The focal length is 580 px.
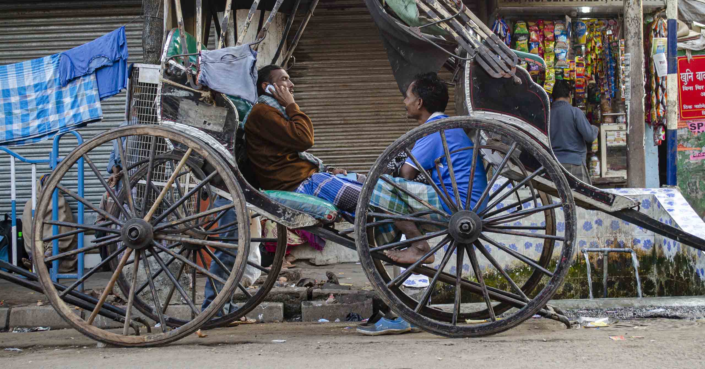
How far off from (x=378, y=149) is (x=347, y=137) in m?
0.42

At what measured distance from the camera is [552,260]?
4.92 metres

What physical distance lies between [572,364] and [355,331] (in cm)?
150

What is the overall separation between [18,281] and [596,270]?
14.3 ft

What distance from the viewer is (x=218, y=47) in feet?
11.3

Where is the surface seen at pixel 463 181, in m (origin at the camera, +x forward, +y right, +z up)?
(3.32, 0.64, 0.02)

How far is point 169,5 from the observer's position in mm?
3818

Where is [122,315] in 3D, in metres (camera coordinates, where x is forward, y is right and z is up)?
(3.37, -1.34, -0.77)

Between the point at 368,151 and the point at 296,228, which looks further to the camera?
the point at 368,151

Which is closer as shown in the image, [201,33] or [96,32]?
[201,33]

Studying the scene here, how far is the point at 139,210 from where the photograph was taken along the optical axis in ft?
15.6

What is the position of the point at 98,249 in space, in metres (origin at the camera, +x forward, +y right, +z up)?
(5.91, -2.60, -0.67)

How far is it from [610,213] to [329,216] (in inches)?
60.9

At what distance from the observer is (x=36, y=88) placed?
18.3 feet

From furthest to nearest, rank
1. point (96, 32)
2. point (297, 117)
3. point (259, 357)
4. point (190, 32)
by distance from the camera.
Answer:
point (96, 32)
point (190, 32)
point (297, 117)
point (259, 357)

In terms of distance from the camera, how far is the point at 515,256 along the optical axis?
116 inches

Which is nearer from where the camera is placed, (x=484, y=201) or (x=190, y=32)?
(x=484, y=201)

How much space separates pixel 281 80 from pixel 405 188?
1.11 meters

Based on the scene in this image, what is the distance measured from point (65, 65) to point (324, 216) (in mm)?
3709

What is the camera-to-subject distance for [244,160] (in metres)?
3.62

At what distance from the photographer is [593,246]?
4898mm

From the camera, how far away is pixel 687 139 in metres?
8.61

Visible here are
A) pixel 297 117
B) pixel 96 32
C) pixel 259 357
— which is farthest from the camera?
pixel 96 32
